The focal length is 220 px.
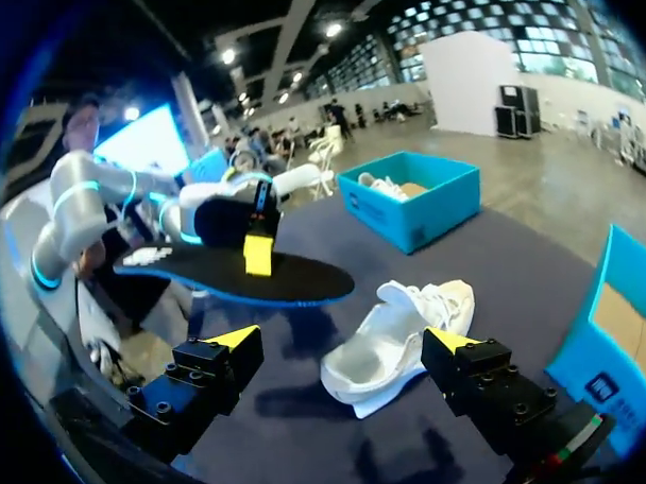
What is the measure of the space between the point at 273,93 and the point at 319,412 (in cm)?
785.5

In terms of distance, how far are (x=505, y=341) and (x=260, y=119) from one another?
7.625 metres

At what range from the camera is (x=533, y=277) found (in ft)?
1.008

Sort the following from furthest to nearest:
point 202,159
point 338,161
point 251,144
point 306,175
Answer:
1. point 338,161
2. point 251,144
3. point 202,159
4. point 306,175

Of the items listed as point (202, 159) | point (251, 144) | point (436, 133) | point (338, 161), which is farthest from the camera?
point (436, 133)

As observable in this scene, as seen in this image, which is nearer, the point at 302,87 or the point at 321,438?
the point at 321,438

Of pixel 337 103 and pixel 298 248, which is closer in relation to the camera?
pixel 298 248

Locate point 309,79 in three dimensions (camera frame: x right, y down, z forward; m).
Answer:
(-0.578, -5.467, 6.055)

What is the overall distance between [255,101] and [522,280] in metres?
7.756

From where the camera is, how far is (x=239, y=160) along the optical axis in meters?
2.950

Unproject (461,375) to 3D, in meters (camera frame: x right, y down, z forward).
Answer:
(0.052, 0.052, 0.063)

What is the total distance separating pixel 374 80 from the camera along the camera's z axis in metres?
6.031

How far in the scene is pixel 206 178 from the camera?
278.4cm

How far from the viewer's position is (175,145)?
4.738 feet

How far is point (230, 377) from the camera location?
0.069m

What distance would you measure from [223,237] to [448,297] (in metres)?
0.337

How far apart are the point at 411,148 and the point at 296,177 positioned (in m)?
3.679

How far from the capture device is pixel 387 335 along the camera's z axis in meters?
0.272

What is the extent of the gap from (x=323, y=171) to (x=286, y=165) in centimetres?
109.6

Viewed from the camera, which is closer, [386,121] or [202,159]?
[202,159]

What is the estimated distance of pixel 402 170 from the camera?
2.666 feet

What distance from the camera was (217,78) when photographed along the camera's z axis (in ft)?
16.768

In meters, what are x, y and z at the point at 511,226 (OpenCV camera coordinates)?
(0.514, -0.048, 0.453)
